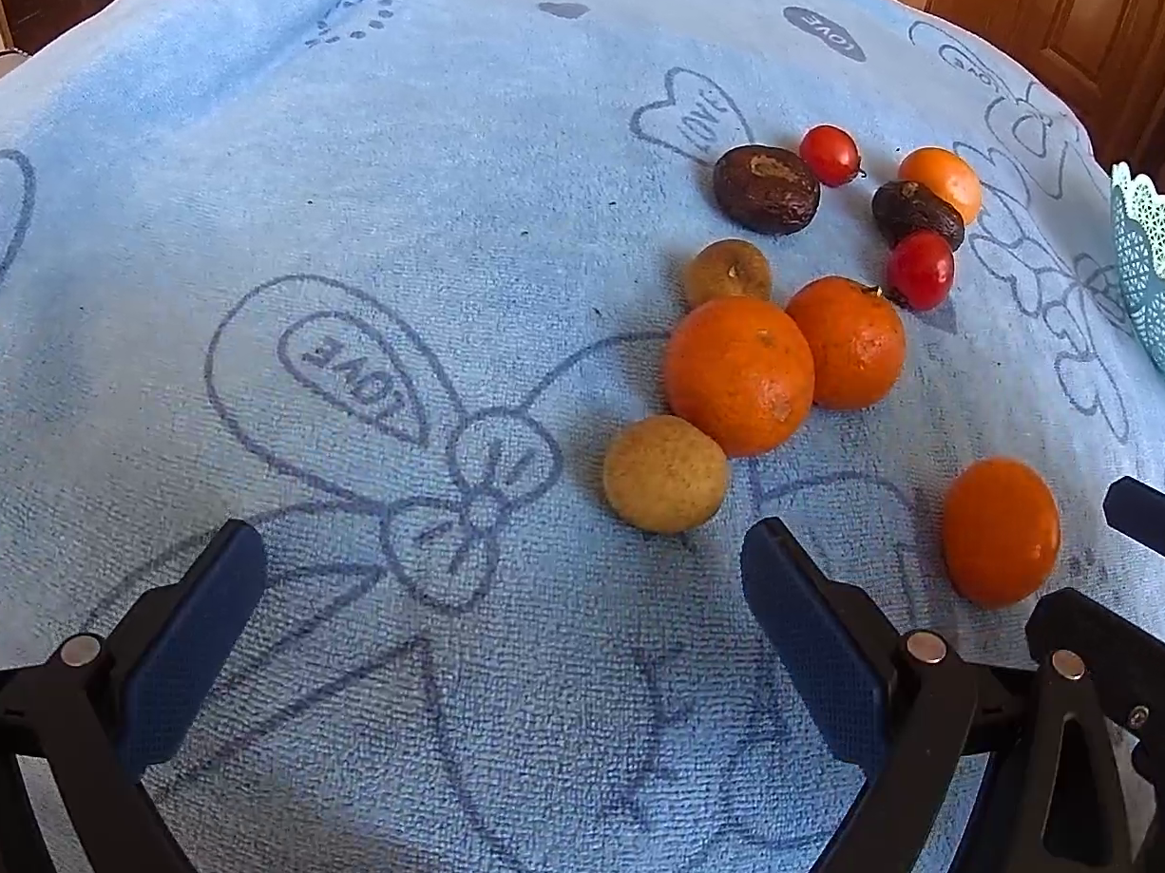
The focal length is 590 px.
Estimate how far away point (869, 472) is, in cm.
13.4
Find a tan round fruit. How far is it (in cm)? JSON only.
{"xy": [664, 473], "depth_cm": 11.3}
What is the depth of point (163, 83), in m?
0.182
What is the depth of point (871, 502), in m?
0.129
